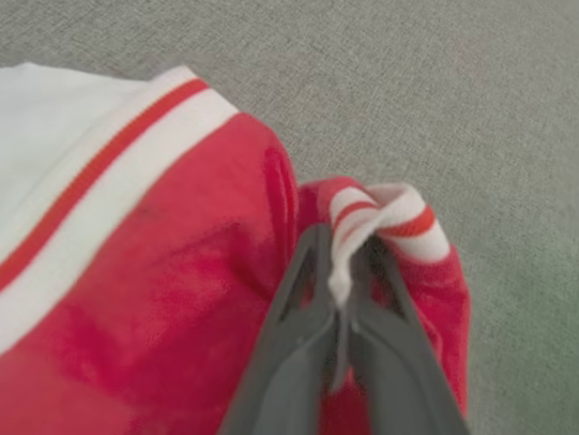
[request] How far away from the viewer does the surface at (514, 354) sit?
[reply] 0.212 meters
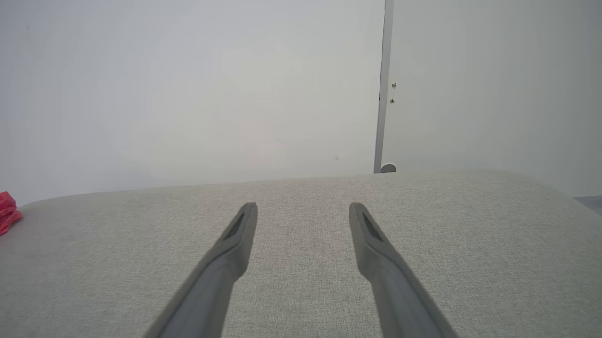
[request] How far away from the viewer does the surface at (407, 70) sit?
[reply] 0.567 meters
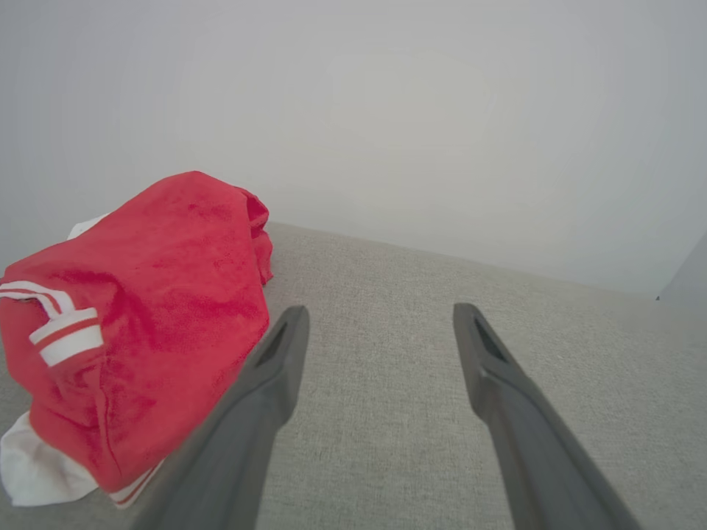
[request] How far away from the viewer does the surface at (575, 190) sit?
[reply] 0.585 meters
